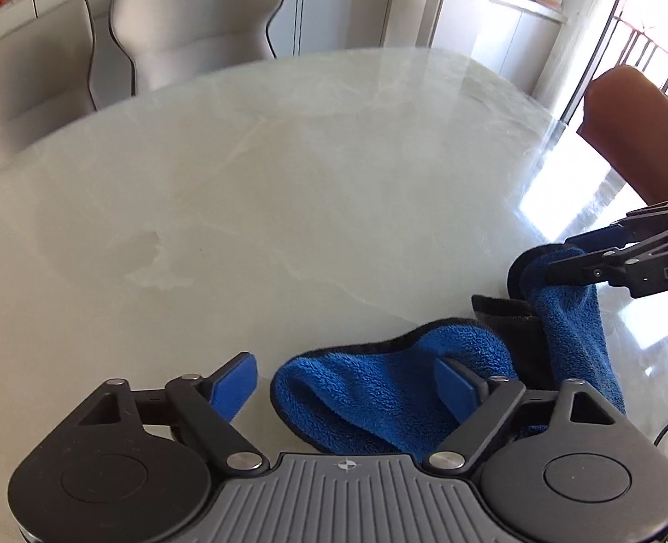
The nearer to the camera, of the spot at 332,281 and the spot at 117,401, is the spot at 117,401.
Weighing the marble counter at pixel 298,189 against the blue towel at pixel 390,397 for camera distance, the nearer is the blue towel.
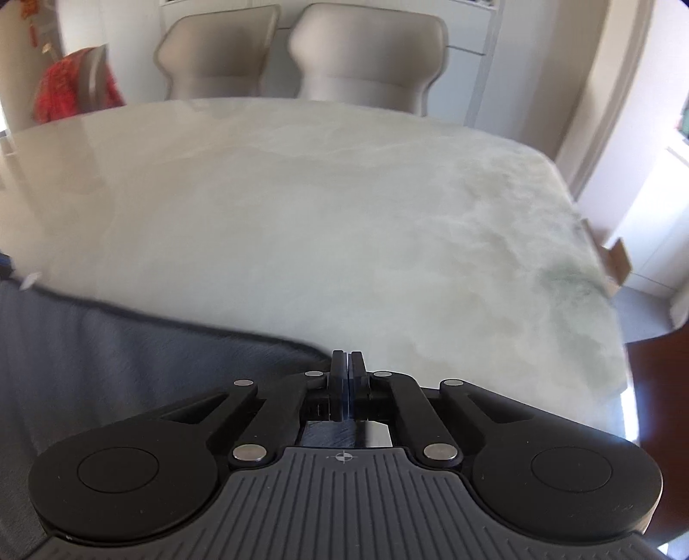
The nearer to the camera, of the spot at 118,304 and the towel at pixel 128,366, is the towel at pixel 128,366.
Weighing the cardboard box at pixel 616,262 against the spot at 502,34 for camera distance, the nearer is the spot at 502,34.
